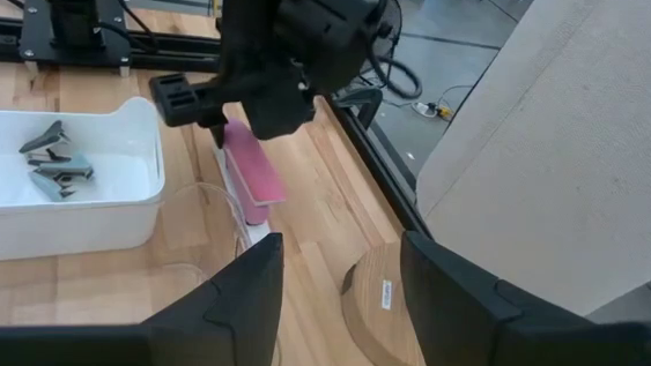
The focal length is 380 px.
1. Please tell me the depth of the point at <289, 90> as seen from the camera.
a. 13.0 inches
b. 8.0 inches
a
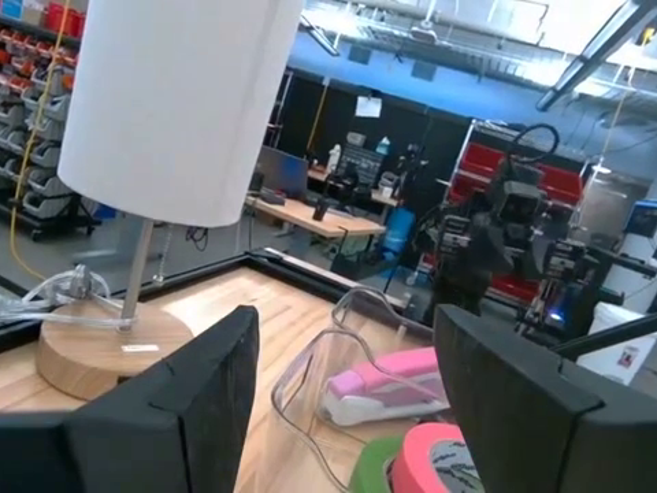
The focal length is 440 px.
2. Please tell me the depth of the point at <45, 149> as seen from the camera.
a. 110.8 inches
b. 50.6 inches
a
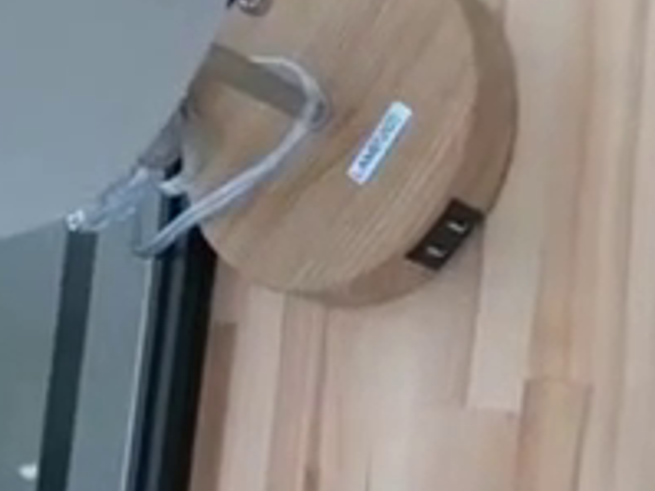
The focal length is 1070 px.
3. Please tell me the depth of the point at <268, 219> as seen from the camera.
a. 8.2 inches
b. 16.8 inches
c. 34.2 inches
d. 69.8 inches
b
